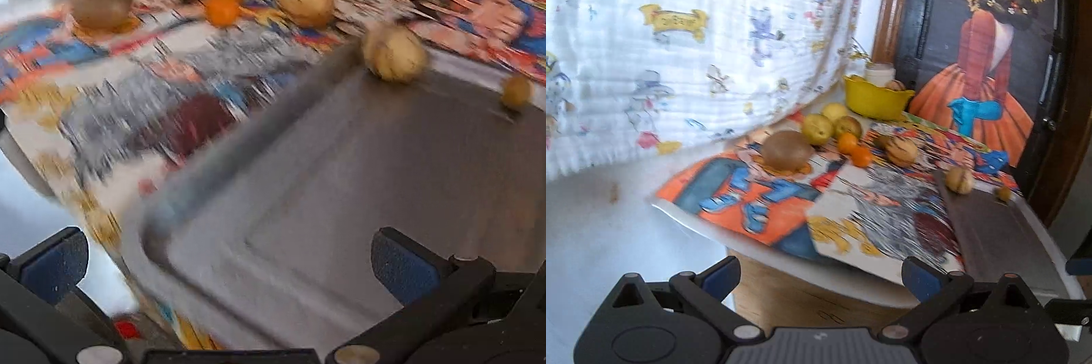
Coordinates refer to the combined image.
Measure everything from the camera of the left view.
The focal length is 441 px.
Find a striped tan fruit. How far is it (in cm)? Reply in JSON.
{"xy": [395, 53], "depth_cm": 31.0}
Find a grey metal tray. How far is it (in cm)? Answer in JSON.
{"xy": [371, 190], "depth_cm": 23.9}
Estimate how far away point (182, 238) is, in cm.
22.0
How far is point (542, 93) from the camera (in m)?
0.28
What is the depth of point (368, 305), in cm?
18.2
